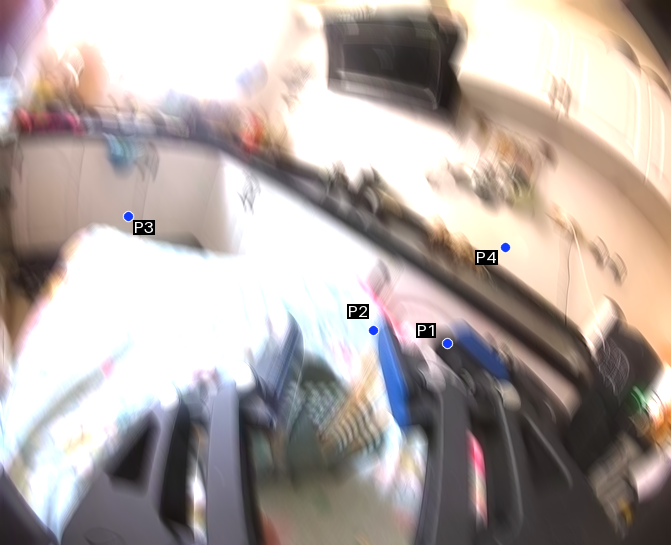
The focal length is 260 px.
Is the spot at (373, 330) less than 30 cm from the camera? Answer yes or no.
no
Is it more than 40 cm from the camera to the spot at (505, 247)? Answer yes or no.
yes
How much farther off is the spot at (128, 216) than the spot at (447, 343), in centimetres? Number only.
89.4
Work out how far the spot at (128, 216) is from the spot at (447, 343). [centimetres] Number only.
152.5
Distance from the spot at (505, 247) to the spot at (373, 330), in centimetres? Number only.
85.0
